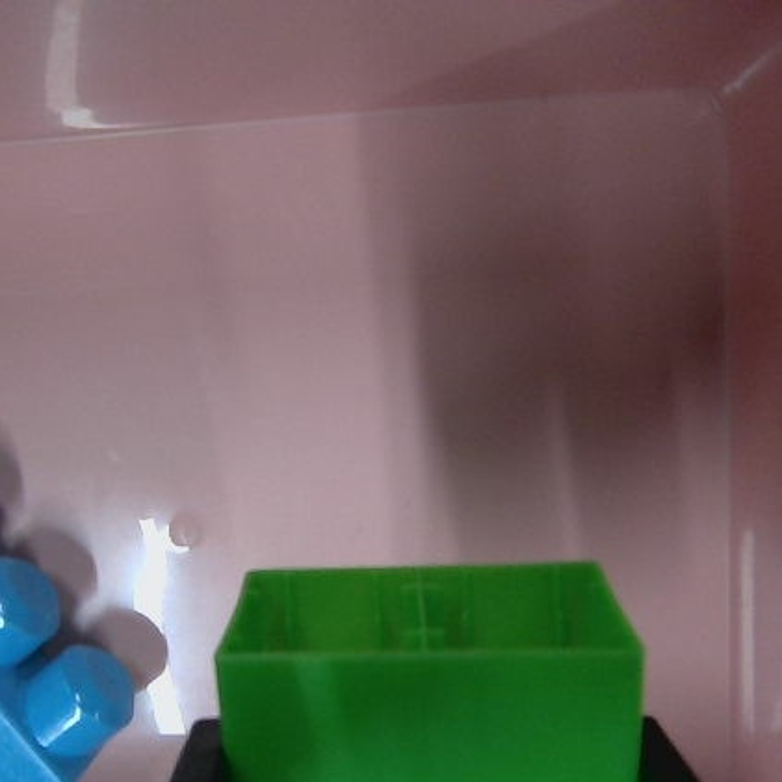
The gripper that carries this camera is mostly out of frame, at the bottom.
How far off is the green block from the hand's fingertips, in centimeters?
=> 3.6
